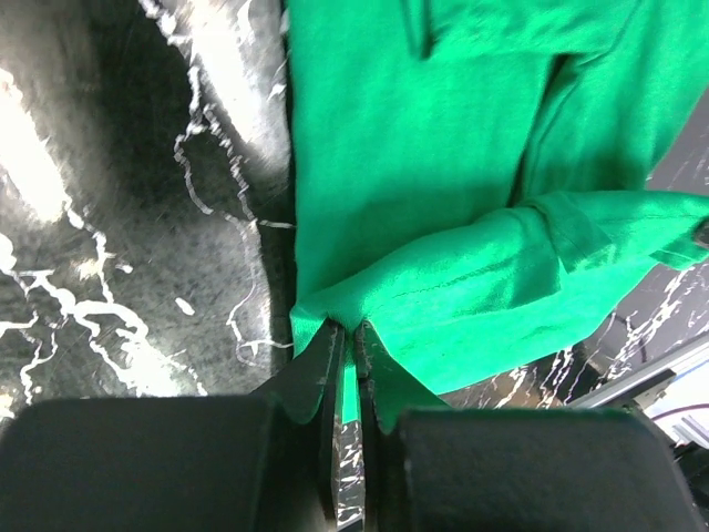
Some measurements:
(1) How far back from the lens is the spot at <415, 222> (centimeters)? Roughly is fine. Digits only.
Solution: 17
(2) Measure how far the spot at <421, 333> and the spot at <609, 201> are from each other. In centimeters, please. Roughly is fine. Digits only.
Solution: 10
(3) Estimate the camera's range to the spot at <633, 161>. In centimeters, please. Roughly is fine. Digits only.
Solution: 21
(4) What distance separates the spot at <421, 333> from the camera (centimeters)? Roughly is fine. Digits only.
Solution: 20
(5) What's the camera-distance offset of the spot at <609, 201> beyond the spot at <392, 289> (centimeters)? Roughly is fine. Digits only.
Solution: 4
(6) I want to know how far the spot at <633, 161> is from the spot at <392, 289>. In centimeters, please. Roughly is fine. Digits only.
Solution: 15
